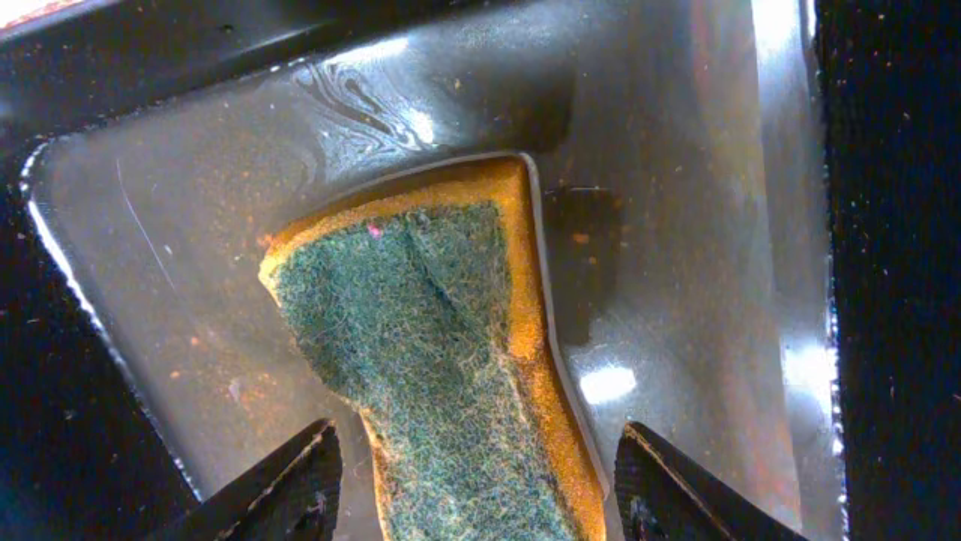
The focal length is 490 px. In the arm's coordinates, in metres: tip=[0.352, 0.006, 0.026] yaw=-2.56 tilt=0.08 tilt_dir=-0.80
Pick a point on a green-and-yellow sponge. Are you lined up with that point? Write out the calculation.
Green-and-yellow sponge: pixel (436, 346)
Spot straight below the gripper: (475, 437)
Error right in the image ≈ -0.007 m
Error up in the image ≈ 0.020 m
Image right, in the arm's axes = (cos(yaw), sin(yaw)) = (cos(-2.56), sin(-2.56)) = (-0.836, -0.549)
Image up, in the arm's axes = (-sin(yaw), cos(yaw)) = (0.549, -0.836)
Move = error right × image right + error up × image up = -0.007 × (-0.836, -0.549) + 0.020 × (0.549, -0.836) = (0.017, -0.013) m
New position = tip + move = (0.352, 0.006) + (0.017, -0.013) = (0.369, -0.007) m
Distance to move = √(0.017² + (-0.013)²) = 0.021 m
Lined up (within 0.02 m)? 0.021 ≥ 0.02, so no
